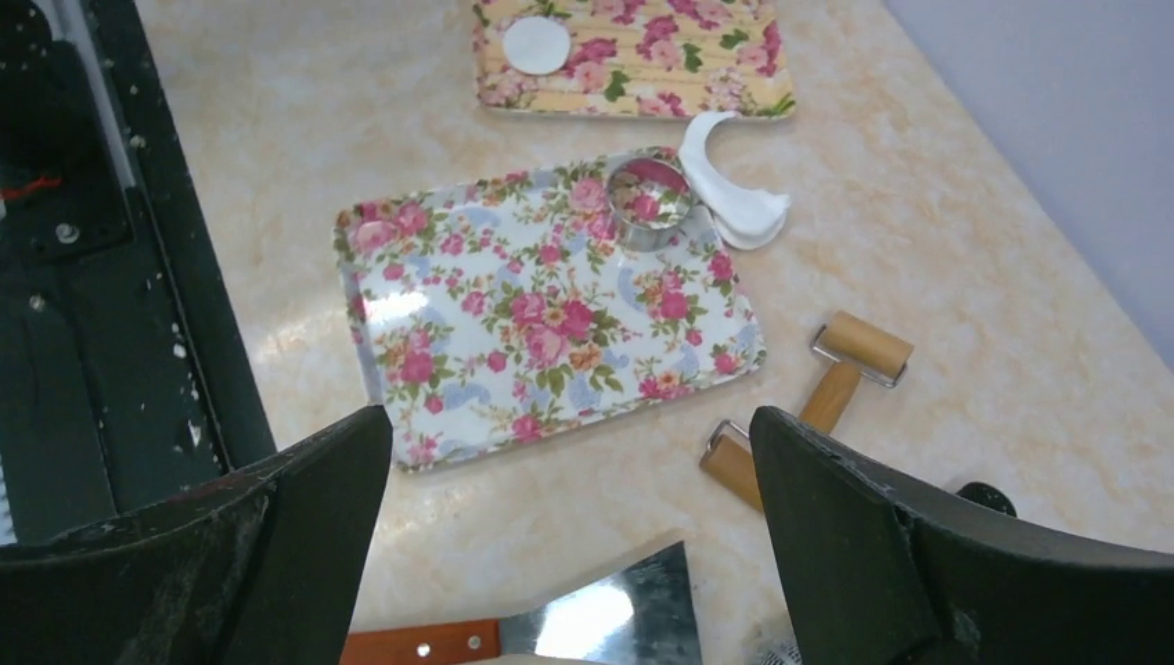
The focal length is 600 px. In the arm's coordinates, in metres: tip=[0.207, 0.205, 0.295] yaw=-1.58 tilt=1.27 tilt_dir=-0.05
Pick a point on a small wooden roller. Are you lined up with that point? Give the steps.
Small wooden roller: at (865, 352)
Going straight down, the gripper lands at: (513, 525)
Error right in the picture: about 0.260 m
Error up in the picture: about 0.127 m
Picture right, in the arm's axes = (cos(yaw), sin(yaw)) = (cos(-1.58), sin(-1.58)) = (-0.009, -1.000)
Picture up, in the arm's axes = (-sin(yaw), cos(yaw)) = (1.000, -0.009)
Move = error right * picture right + error up * picture up = 0.260 * (-0.009, -1.000) + 0.127 * (1.000, -0.009) = (0.125, -0.261) m
Target = tip + move = (0.207, 0.205) + (0.125, -0.261) = (0.332, -0.056) m
Length of the move = sqrt(0.125^2 + (-0.261)^2) = 0.289 m
Lined up (within 0.02 m)? 0.289 >= 0.02, so no
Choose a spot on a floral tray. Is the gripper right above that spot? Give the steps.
Floral tray: at (532, 329)
Going straight down, the gripper lands at: (513, 525)
Error right in the picture: about 0.007 m
Error up in the picture: about 0.143 m
Picture right, in the arm's axes = (cos(yaw), sin(yaw)) = (cos(-1.58), sin(-1.58)) = (-0.009, -1.000)
Picture up, in the arm's axes = (-sin(yaw), cos(yaw)) = (1.000, -0.009)
Move = error right * picture right + error up * picture up = 0.007 * (-0.009, -1.000) + 0.143 * (1.000, -0.009) = (0.143, -0.008) m
Target = tip + move = (0.207, 0.205) + (0.143, -0.008) = (0.350, 0.197) m
Length of the move = sqrt(0.143^2 + (-0.008)^2) = 0.143 m
Lined up (within 0.02 m)? 0.143 >= 0.02, so no
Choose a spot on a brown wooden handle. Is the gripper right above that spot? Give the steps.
Brown wooden handle: at (834, 394)
Going straight down, the gripper lands at: (513, 525)
Error right in the picture: about 0.230 m
Error up in the picture: about 0.094 m
Picture right, in the arm's axes = (cos(yaw), sin(yaw)) = (cos(-1.58), sin(-1.58)) = (-0.009, -1.000)
Picture up, in the arm's axes = (-sin(yaw), cos(yaw)) = (1.000, -0.009)
Move = error right * picture right + error up * picture up = 0.230 * (-0.009, -1.000) + 0.094 * (1.000, -0.009) = (0.092, -0.231) m
Target = tip + move = (0.207, 0.205) + (0.092, -0.231) = (0.299, -0.026) m
Length of the move = sqrt(0.092^2 + (-0.231)^2) = 0.249 m
Lined up (within 0.02 m)? 0.249 >= 0.02, so no
